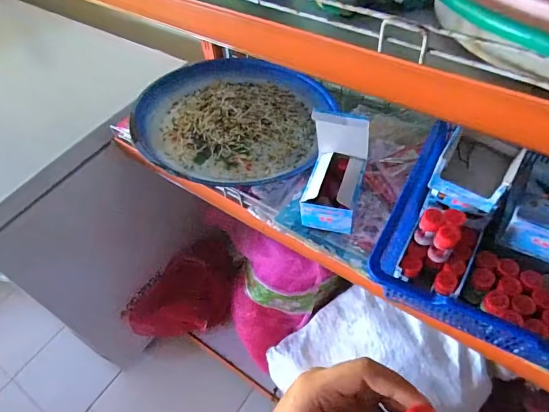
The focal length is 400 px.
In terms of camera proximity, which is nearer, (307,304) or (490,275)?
(490,275)

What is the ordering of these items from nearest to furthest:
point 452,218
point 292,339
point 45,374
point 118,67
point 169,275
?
point 452,218 → point 292,339 → point 169,275 → point 45,374 → point 118,67

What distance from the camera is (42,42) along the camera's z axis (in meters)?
1.505

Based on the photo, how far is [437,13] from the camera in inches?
14.33

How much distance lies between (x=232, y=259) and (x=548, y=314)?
1.017m

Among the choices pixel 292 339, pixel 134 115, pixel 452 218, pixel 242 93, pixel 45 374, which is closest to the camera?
pixel 452 218

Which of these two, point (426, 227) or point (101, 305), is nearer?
point (426, 227)

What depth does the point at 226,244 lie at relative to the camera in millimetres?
1341

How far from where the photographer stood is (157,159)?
0.693 meters

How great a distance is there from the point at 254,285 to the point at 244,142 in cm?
42.5

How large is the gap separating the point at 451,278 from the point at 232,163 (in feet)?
1.291

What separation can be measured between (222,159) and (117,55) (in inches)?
53.13

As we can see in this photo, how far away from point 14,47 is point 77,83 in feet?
1.069

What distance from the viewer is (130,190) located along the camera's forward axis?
3.432 feet

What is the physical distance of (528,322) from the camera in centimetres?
45.0

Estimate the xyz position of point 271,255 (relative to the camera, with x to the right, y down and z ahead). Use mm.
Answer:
(-6, 113, 918)

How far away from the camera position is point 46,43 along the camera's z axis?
4.975 feet

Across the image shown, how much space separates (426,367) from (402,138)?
0.477m

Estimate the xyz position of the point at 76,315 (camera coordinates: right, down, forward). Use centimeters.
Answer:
(-53.6, 29.7, 108.3)

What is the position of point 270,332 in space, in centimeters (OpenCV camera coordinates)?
(-1.1, 34.1, 107.7)

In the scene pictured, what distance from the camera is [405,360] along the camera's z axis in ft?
2.721

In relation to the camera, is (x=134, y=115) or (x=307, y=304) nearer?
(x=134, y=115)

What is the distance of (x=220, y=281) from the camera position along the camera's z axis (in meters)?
1.360
